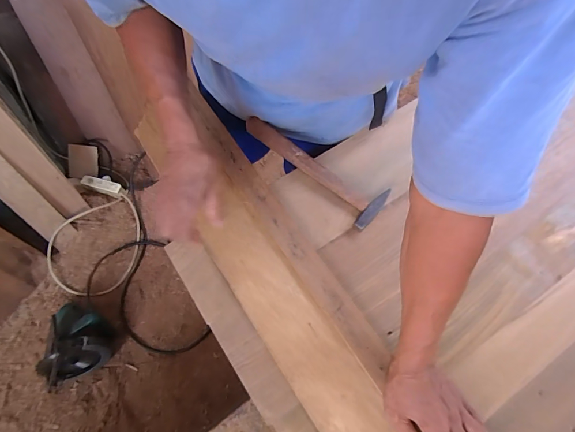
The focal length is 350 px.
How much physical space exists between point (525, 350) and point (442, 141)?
42.6cm

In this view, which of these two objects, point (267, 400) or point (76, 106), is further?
point (76, 106)

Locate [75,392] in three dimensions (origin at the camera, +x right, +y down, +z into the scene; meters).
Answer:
(-0.665, 0.553, 1.035)

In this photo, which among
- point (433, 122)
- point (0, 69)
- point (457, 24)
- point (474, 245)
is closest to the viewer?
point (457, 24)

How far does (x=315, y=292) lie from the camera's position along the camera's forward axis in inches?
21.26

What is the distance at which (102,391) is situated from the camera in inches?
40.72

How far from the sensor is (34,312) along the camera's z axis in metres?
1.10

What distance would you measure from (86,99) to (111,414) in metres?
1.08

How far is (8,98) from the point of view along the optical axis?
44.61 inches

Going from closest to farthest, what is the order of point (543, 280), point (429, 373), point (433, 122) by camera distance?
1. point (433, 122)
2. point (429, 373)
3. point (543, 280)

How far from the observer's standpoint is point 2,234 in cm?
102.1

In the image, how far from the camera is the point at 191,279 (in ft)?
1.79

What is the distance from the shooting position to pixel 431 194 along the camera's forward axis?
1.140 ft

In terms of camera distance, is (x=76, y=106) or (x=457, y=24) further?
(x=76, y=106)

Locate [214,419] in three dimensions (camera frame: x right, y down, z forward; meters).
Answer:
(-0.226, 0.625, 1.039)

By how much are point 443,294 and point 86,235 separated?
1.20 meters

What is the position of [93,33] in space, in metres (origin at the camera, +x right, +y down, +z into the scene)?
(-0.549, -0.513, 0.978)

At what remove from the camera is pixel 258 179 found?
0.61 meters

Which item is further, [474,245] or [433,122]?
[474,245]

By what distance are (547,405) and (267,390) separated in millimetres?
394

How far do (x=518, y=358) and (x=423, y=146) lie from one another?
414 millimetres

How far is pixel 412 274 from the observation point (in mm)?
402

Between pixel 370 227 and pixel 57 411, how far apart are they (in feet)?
3.56
